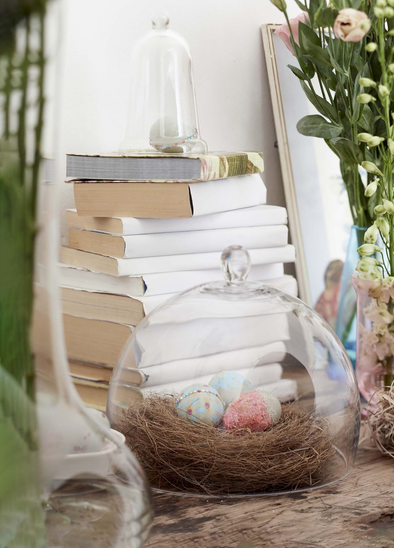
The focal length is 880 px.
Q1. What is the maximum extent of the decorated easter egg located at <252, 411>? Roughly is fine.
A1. 5 cm

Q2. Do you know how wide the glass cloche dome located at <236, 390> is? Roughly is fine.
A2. 23 cm

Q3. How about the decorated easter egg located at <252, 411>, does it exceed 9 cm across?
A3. No

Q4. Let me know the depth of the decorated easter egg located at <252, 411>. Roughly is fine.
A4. 78 cm

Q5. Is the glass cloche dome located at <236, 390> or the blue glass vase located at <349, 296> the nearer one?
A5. The glass cloche dome

